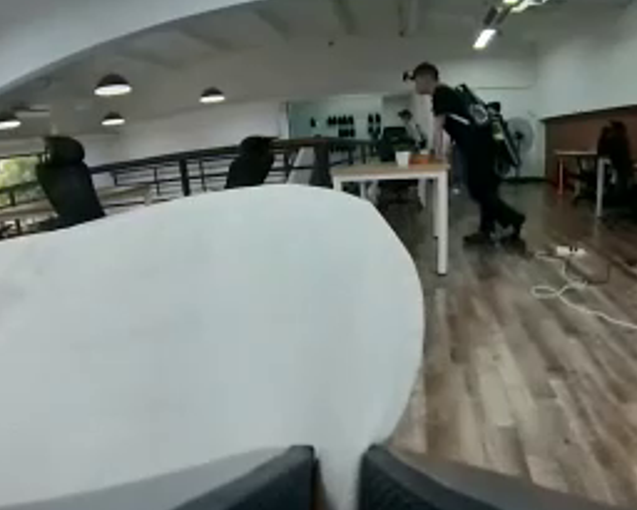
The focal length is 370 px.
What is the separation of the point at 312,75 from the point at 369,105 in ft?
3.467

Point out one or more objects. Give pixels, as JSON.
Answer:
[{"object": "cushion", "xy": [130, 349]}]

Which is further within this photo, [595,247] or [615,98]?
[615,98]

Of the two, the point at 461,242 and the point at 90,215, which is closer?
the point at 90,215

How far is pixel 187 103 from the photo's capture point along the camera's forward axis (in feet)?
19.899

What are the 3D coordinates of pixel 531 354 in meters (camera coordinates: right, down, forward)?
(0.905, 0.423, 1.434)

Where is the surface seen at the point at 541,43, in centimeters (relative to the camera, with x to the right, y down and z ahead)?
(336.8, -326.9, 479.8)

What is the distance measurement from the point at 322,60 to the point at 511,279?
4.746 meters

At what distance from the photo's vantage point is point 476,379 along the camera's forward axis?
52.48 inches

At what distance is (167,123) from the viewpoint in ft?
20.492

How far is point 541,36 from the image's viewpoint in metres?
4.753

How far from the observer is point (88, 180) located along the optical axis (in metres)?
1.985

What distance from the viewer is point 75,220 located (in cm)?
176.6

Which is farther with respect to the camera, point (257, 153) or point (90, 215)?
point (257, 153)

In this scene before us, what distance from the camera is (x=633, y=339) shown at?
1.392m

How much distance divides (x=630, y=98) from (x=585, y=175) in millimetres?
1175

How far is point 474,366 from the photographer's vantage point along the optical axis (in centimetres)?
141.6

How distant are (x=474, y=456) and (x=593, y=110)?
5473 mm
